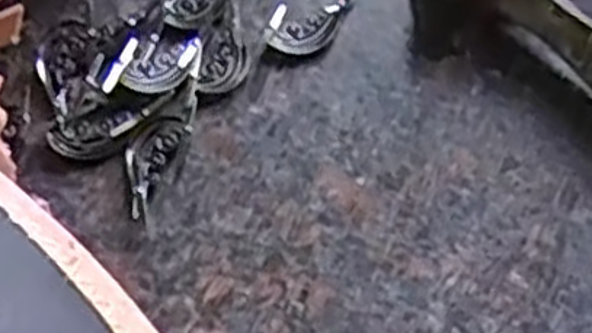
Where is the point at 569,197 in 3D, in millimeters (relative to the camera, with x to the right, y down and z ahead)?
(87, 10, 321)

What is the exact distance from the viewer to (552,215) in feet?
1.04

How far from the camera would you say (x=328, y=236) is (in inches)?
12.22

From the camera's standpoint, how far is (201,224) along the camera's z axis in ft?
1.03

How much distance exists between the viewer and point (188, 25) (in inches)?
13.80

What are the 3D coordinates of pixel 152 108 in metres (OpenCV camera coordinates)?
(-0.047, -0.019, 0.330)

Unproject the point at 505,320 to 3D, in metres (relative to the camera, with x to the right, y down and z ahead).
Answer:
(0.062, 0.046, 0.297)

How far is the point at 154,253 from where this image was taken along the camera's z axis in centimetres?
30.6

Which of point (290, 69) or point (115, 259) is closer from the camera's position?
point (115, 259)

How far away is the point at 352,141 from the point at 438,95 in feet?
0.12

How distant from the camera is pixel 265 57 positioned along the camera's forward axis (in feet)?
1.14

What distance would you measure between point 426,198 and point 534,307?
4.8 centimetres

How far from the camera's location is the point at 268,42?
13.74 inches

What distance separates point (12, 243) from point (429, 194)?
0.436ft

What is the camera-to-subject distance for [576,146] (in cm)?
33.2

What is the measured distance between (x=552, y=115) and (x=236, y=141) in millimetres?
107

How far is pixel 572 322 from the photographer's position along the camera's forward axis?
29.7 cm

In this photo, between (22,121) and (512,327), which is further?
(22,121)

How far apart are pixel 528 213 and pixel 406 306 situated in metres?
0.05
